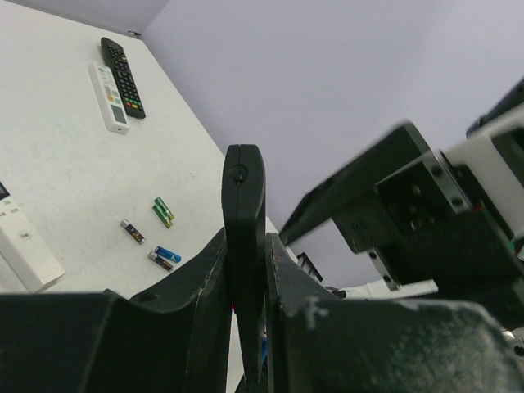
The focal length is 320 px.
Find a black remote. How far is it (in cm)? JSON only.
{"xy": [115, 59], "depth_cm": 63.1}
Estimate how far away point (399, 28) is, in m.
0.672
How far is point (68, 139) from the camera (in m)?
0.462
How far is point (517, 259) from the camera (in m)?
0.166
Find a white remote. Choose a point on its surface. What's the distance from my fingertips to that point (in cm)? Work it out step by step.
Where the fingertips would meet: at (249, 237), depth: about 14.9 cm
White remote: at (110, 101), depth: about 55.3 cm
Forward = object depth - fingertip depth = 55.3 - 14.9 = 40.4 cm
Right of the fingertips: about -25.5 cm
Down from the fingertips: about -18.7 cm
Straight-line distance = sqrt(forward^2 + right^2 + down^2) = sqrt(40.4^2 + (-25.5)^2 + (-18.7)^2) = 51.3 cm
